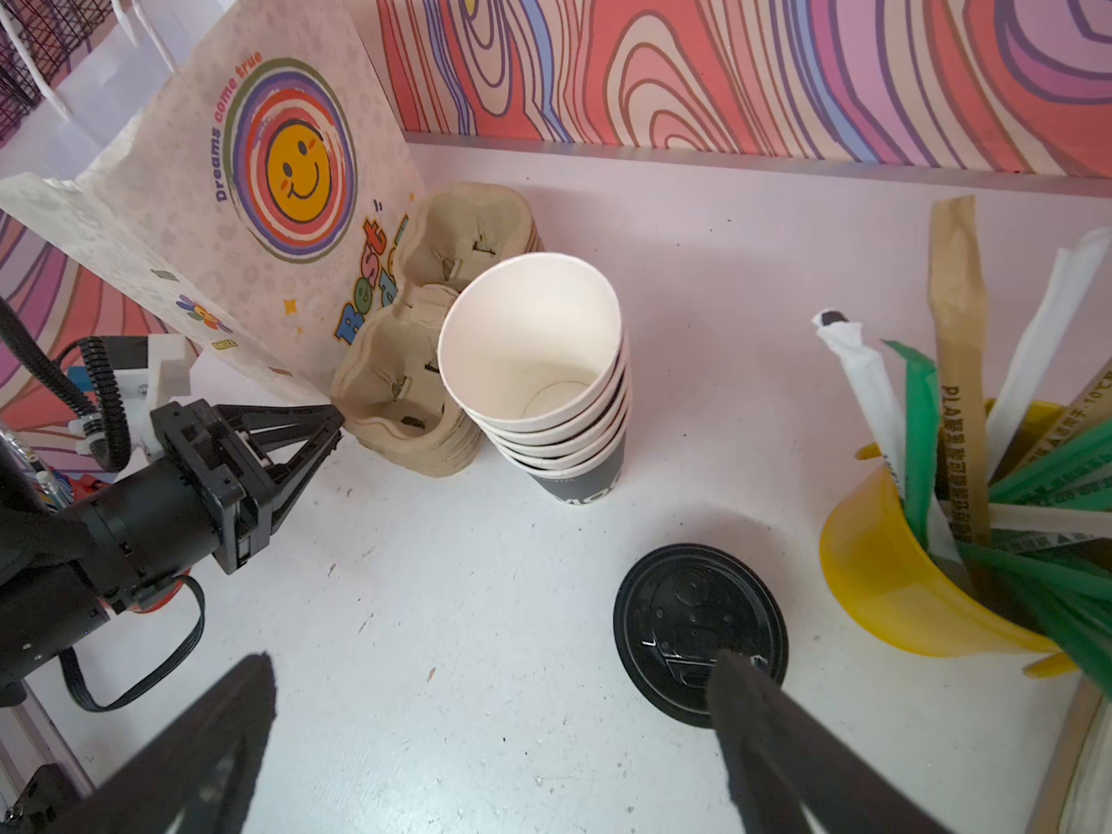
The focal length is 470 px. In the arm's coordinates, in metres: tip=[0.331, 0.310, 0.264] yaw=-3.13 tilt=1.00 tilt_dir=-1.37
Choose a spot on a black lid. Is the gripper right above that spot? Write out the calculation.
Black lid: at (696, 606)
Going straight down, the gripper lands at: (604, 692)
Gap right in the picture: about 0.062 m
Gap up in the picture: about 0.042 m
Picture right, in the arm's axes = (cos(yaw), sin(yaw)) = (cos(-3.13), sin(-3.13)) = (-1.000, -0.012)
Picture up, in the arm's axes = (-sin(yaw), cos(yaw)) = (0.012, -1.000)
Move = gap right * picture right + gap up * picture up = 0.062 * (-1.000, -0.012) + 0.042 * (0.012, -1.000) = (-0.061, -0.043) m
Goal = tip + move = (0.331, 0.310) + (-0.061, -0.043) = (0.270, 0.267) m
Distance to move = sqrt((-0.061)^2 + (-0.043)^2) = 0.075 m
Lined up (within 0.02 m)? 0.075 >= 0.02, so no
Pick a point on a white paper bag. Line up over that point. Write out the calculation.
White paper bag: at (237, 203)
Going straight down, the gripper lands at: (604, 692)
Gap right in the picture: about -0.178 m
Gap up in the picture: about 0.246 m
Picture right, in the arm's axes = (cos(yaw), sin(yaw)) = (cos(-3.13), sin(-3.13)) = (-1.000, -0.012)
Picture up, in the arm's axes = (-sin(yaw), cos(yaw)) = (0.012, -1.000)
Move = gap right * picture right + gap up * picture up = -0.178 * (-1.000, -0.012) + 0.246 * (0.012, -1.000) = (0.181, -0.244) m
Goal = tip + move = (0.331, 0.310) + (0.181, -0.244) = (0.512, 0.066) m
Distance to move = sqrt(0.181^2 + (-0.244)^2) = 0.304 m
Lined up to begin with (within 0.02 m)? 0.304 >= 0.02, so no
